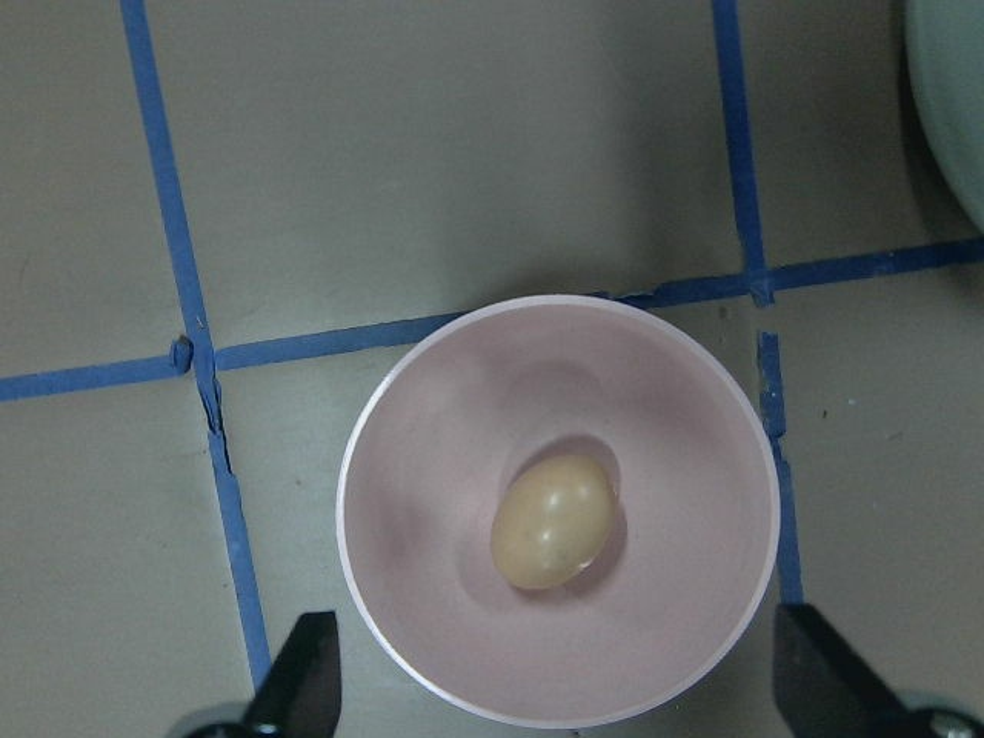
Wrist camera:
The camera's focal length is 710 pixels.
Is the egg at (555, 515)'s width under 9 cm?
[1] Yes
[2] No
1
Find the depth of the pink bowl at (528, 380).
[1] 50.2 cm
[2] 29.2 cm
2
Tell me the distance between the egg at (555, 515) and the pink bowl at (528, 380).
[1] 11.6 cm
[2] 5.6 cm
2
